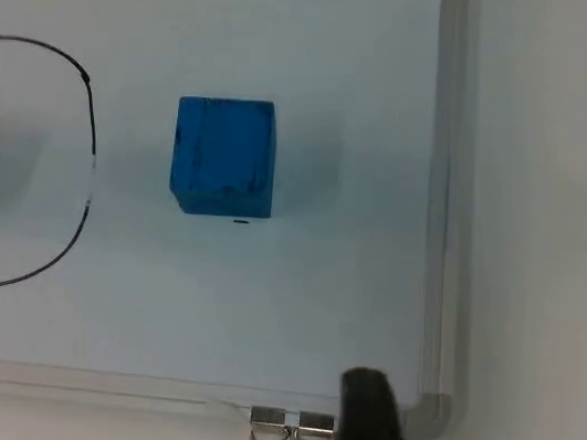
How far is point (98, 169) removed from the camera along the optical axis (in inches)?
15.58

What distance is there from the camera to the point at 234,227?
383 millimetres

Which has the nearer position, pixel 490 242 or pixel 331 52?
pixel 490 242

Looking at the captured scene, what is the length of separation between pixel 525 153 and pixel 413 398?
0.157 meters

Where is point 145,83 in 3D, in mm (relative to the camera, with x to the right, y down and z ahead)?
(-90, -83, 412)

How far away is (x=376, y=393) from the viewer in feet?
0.347

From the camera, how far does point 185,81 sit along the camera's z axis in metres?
0.412

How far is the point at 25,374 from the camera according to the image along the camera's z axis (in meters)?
0.363

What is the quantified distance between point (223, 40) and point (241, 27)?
1.4cm

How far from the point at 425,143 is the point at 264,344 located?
14.9 centimetres

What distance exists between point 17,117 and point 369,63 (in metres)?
0.215

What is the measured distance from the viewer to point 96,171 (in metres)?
0.395

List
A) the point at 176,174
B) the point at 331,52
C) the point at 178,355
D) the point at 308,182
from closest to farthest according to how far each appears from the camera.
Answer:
the point at 176,174 → the point at 178,355 → the point at 308,182 → the point at 331,52

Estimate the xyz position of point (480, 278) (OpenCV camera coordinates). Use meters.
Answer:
(0.103, 0.032, 0.375)

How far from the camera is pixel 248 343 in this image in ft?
1.193

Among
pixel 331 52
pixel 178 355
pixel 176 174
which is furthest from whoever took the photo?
pixel 331 52

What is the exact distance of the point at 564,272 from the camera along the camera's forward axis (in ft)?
1.230

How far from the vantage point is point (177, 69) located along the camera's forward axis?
0.415m

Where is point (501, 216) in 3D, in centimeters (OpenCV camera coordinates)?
(11.8, -0.2, 38.5)

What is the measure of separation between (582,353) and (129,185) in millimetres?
266

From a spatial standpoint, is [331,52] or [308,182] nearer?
[308,182]

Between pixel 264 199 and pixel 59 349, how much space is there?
13.9 cm

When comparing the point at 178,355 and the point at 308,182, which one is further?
the point at 308,182
